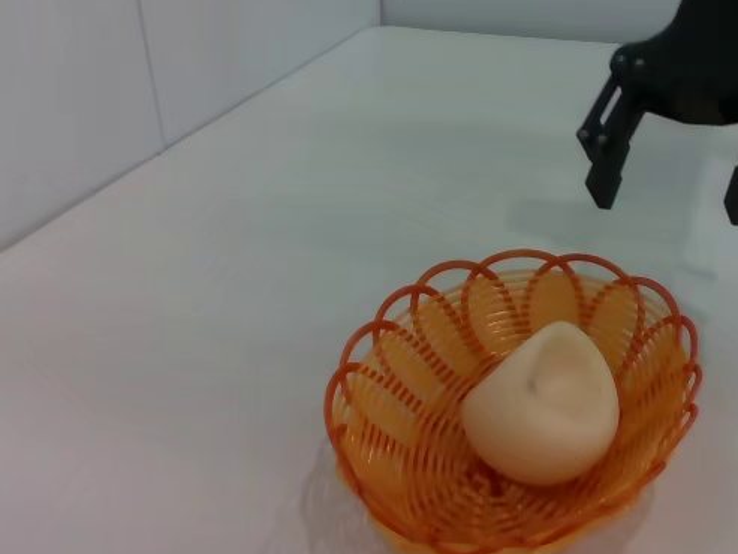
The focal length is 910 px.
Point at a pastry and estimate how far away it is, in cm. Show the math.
Position in the image: (544, 403)
Endpoints: (492, 466), (604, 360)
Apparent size = sqrt((604 - 492)^2 + (466 - 360)^2) = 154 px
True size ≈ 6.2 cm
Distance = focal length * true size / apparent size = 910 * 6.2 / 154 = 36.6 cm
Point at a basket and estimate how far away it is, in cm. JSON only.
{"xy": [436, 339], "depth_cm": 40.3}
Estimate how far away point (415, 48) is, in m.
0.921
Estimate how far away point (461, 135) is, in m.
0.709
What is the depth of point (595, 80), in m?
0.833
